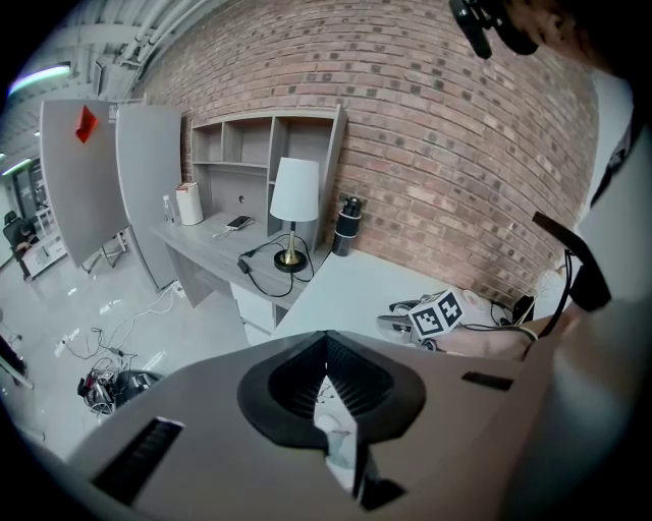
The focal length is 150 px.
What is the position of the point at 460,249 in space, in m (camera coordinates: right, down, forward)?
(0.634, -0.038, 0.584)

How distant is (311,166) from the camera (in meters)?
0.403

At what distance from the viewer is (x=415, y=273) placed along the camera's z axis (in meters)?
0.703

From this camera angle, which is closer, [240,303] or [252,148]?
[240,303]

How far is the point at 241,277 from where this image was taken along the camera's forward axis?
49.4 cm

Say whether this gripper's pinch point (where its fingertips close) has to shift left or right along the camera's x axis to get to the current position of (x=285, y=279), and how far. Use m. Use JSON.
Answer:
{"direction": "left", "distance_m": 0.148}

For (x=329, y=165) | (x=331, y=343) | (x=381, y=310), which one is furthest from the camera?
(x=329, y=165)

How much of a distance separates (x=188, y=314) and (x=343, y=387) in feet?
4.718

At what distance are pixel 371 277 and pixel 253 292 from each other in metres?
0.445

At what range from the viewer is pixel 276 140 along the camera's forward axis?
53.2cm

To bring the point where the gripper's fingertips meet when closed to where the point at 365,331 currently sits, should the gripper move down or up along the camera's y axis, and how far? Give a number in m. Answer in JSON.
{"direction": "down", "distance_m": 0.151}

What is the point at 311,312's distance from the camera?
1.370 ft

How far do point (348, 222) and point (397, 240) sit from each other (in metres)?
0.268

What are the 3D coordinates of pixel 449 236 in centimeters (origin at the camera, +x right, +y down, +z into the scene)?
(56.1, -9.6, 58.2)

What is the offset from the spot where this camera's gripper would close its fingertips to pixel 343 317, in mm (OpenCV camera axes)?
(45, 120, 315)

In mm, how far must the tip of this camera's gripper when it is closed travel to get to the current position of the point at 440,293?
264

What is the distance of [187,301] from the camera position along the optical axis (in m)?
1.027

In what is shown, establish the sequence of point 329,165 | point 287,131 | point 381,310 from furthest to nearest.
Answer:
point 287,131 → point 329,165 → point 381,310

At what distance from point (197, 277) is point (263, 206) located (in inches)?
29.96

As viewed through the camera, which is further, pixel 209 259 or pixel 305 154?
pixel 305 154

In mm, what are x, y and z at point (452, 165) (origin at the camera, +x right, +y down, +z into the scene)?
(505, -368, 452)

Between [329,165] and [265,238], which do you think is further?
[265,238]

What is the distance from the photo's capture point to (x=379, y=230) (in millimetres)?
693

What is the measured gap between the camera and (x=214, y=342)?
85.3 centimetres

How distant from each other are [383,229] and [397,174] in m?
0.249

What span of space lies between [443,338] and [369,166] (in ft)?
2.117

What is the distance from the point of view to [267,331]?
64.8cm
